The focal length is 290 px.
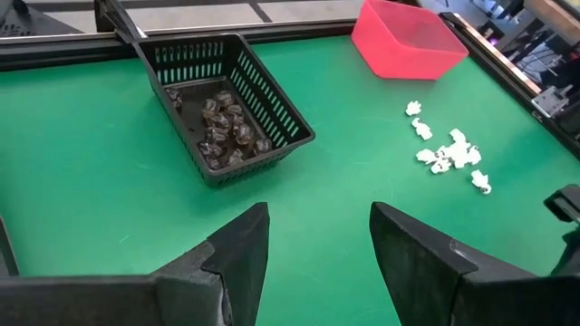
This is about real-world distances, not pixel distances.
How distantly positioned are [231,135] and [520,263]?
15.73 inches

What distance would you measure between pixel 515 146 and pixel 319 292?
530 mm

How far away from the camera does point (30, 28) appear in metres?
0.625

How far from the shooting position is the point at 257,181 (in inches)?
11.86

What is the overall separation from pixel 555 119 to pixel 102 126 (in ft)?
2.643

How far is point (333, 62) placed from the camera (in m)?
0.497

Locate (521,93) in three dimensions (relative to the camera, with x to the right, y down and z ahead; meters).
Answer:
(0.522, -0.161, 0.664)

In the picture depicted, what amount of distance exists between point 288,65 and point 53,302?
439mm

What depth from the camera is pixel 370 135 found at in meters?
0.417

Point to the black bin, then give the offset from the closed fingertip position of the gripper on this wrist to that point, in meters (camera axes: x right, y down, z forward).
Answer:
[227, 104], offset (-0.084, -0.086, 0.221)

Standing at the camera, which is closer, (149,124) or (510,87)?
(149,124)

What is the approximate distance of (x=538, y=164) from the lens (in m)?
0.550

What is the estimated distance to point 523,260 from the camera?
0.381m

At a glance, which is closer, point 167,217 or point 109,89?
point 167,217

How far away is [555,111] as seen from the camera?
1.999 feet

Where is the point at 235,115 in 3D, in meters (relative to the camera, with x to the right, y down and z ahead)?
(-0.063, -0.053, 0.319)

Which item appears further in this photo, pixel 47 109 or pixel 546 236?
pixel 546 236

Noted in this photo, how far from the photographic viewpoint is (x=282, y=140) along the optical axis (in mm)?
315
